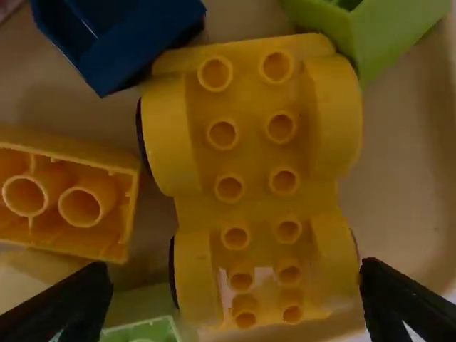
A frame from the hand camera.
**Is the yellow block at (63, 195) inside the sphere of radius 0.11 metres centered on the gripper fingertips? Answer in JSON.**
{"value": true}

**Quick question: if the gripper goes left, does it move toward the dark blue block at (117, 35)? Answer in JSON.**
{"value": true}

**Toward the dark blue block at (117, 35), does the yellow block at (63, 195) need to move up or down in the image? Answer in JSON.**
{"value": "up"}

